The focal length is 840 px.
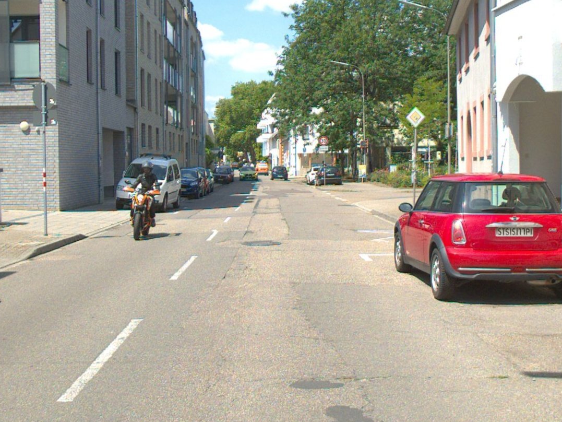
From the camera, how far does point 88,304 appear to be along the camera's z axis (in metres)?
9.90

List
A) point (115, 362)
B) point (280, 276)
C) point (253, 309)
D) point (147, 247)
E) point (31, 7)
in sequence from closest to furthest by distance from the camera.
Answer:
point (115, 362) < point (253, 309) < point (280, 276) < point (147, 247) < point (31, 7)

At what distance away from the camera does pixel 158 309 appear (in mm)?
9389

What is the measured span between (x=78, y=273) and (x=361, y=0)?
57.9 m

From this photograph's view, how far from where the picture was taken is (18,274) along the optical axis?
1315cm

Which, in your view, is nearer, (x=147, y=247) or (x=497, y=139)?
(x=147, y=247)

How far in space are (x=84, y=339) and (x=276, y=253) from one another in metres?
7.40

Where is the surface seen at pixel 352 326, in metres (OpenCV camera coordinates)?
(0.69, 1.06, 8.25)

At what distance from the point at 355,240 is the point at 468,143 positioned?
15.4 metres

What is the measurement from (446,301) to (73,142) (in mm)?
21554

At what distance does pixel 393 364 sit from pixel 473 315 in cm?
259

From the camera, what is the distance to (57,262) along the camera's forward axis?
14.7m

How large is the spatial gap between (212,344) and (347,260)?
22.2 ft

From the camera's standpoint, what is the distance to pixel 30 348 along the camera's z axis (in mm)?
7512

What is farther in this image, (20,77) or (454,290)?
(20,77)

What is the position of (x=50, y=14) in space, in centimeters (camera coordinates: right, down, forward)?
(-743, -602, 2673)

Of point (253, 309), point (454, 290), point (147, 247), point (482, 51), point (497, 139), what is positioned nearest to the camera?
point (253, 309)

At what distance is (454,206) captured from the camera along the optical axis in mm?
9813

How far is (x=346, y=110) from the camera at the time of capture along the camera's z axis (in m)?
65.5

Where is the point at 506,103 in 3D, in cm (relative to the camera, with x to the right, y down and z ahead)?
(533, -241, 1991)

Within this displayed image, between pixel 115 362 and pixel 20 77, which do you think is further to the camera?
pixel 20 77

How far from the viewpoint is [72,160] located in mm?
28946

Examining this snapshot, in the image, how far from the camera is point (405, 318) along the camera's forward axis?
8.77 m
